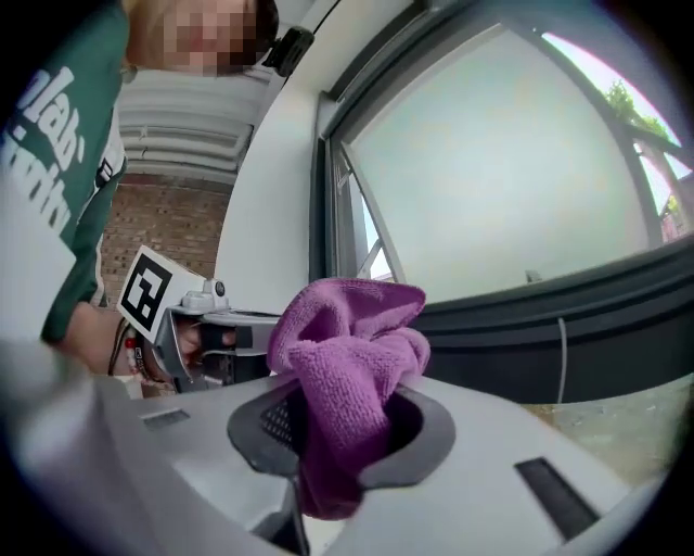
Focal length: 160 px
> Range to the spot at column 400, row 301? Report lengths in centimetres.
10.4 cm
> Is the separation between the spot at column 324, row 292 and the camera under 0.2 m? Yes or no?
yes
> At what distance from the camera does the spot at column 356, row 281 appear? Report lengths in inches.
4.0 in
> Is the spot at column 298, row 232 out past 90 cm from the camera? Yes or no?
no
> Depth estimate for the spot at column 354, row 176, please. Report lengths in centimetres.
56.8 cm
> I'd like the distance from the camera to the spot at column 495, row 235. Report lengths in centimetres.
29.7 cm
